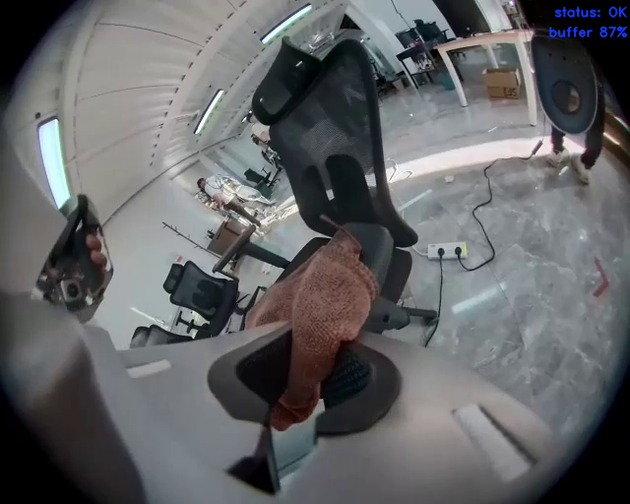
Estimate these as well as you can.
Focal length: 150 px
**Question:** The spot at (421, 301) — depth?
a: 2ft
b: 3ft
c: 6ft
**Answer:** a

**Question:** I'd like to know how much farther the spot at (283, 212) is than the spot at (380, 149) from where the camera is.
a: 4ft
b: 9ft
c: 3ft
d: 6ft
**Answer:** b

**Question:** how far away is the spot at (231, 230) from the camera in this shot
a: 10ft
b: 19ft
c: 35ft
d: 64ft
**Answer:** a

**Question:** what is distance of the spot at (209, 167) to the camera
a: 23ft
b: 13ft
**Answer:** b

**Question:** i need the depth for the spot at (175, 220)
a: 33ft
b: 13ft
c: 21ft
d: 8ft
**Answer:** d

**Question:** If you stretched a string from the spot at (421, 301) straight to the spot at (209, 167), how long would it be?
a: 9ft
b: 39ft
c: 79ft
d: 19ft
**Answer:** d

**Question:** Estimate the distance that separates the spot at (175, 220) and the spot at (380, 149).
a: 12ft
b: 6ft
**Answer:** a

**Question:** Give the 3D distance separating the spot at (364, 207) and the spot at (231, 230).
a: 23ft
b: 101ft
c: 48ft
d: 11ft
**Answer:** d

